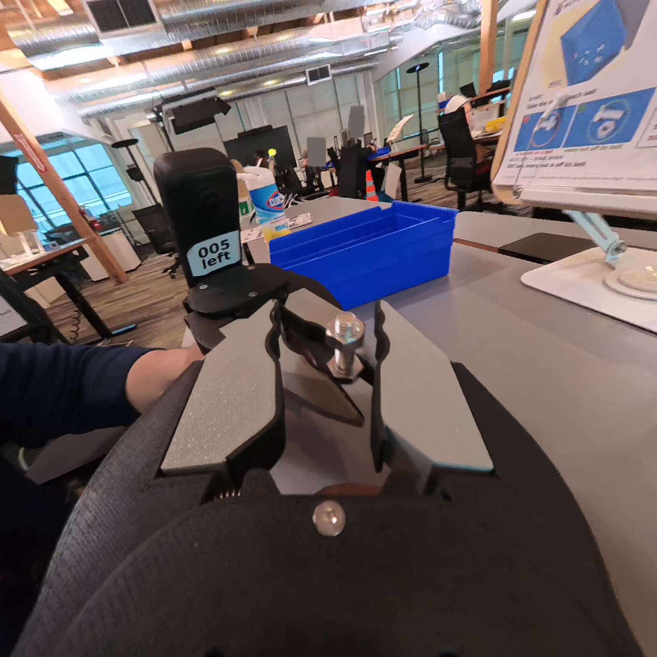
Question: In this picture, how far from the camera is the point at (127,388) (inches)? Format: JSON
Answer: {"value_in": 12.6}

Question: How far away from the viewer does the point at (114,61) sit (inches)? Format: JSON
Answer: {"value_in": 158.7}

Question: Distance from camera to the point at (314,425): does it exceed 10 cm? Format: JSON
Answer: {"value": true}

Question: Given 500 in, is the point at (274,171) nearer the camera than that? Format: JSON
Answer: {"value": true}

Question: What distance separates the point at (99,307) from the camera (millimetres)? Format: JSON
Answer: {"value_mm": 3710}

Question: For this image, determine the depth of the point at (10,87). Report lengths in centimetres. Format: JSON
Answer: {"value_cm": 361.5}

